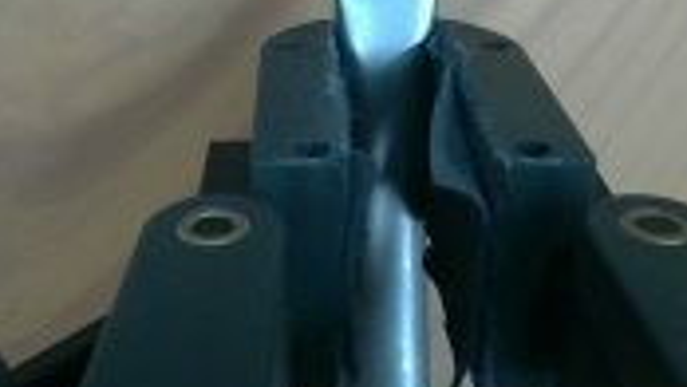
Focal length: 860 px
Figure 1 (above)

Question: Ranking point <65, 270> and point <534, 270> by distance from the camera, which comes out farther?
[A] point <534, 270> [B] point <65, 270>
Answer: [B]

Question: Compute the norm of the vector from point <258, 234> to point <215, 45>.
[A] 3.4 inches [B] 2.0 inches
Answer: [B]

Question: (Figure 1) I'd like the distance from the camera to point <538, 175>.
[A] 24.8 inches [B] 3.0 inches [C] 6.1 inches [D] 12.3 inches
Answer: [B]

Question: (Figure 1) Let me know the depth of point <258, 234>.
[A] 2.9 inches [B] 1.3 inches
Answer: [A]

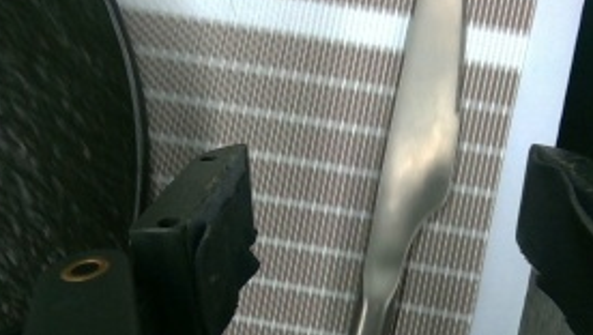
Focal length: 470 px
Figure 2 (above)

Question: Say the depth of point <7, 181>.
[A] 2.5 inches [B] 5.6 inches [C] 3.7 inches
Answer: [B]

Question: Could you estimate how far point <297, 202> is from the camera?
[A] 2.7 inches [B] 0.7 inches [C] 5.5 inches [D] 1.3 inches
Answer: [C]

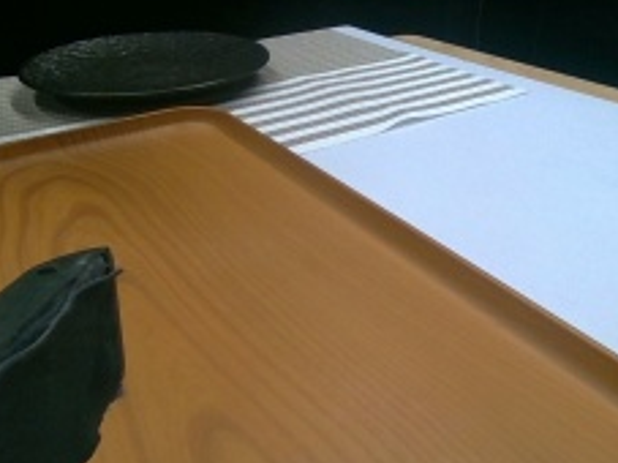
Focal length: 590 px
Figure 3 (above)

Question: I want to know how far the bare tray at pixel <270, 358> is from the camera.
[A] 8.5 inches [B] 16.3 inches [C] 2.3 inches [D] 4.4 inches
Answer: [A]

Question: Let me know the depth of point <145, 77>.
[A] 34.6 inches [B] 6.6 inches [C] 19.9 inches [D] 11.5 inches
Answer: [C]

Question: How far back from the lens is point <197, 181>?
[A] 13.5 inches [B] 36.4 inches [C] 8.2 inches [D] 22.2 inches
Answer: [A]

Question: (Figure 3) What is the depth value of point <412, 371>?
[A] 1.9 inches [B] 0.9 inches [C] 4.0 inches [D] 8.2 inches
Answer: [D]

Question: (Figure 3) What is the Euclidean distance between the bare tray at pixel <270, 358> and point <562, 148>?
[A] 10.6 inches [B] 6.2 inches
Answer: [A]

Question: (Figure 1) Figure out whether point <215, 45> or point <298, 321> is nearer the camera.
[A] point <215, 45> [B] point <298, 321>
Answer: [B]

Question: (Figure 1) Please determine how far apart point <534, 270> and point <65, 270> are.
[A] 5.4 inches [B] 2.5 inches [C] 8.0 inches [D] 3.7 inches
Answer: [B]

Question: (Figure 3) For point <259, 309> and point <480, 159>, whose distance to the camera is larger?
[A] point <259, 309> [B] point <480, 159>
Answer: [B]

